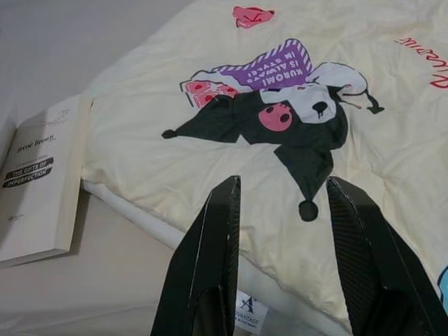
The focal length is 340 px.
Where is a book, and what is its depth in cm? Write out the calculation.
Position in the image: (42, 180)
Edges: (29, 261), (48, 108)
Apparent span = √((48 - 29)² + (261 - 108)²) = 154 px
True span ≈ 19.5 cm
Depth = focal length × true span / apparent span = 340 × 19.5 / 154 = 43.1 cm
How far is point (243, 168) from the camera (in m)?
0.342
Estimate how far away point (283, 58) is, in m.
0.469
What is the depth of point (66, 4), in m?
0.872
